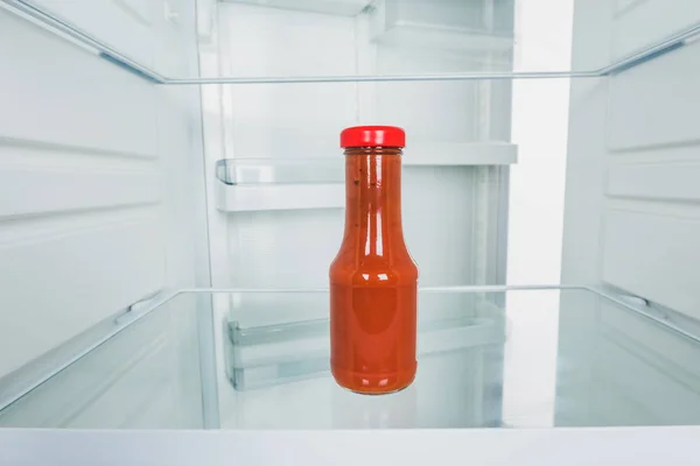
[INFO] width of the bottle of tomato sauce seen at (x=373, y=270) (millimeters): 62
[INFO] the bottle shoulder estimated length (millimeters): 65
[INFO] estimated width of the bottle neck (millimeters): 40
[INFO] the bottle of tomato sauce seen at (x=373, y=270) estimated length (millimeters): 195
